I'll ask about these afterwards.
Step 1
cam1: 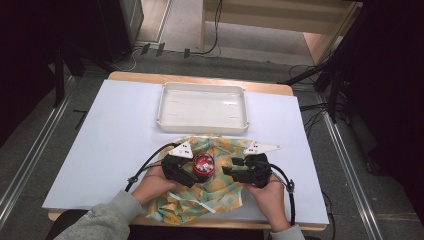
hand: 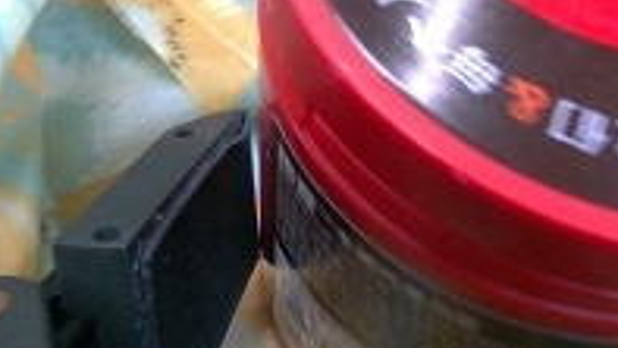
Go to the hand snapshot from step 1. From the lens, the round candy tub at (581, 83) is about 4.1 centimetres away.
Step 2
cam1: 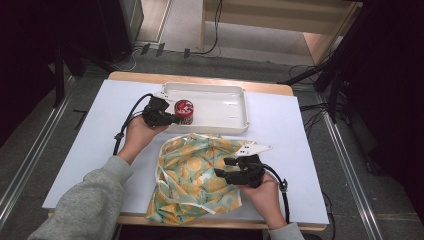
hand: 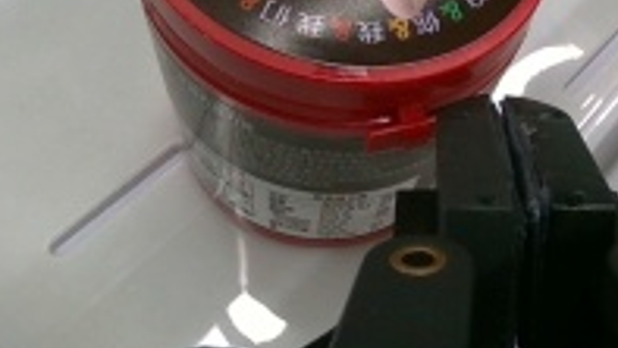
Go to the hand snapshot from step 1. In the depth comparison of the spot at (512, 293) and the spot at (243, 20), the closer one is the spot at (512, 293).
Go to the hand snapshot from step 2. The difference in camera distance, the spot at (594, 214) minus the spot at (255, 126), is -4.0 centimetres.
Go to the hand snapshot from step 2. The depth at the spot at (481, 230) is 7.6 centimetres.
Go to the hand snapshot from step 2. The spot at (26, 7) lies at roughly 18.5 centimetres from the camera.
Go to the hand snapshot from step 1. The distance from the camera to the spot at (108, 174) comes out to 11.6 centimetres.
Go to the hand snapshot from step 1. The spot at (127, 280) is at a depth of 5.6 centimetres.
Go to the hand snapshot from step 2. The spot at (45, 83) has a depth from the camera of 17.6 centimetres.
